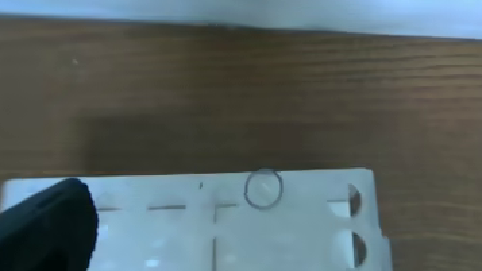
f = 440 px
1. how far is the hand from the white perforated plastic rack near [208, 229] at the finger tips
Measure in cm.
14.1
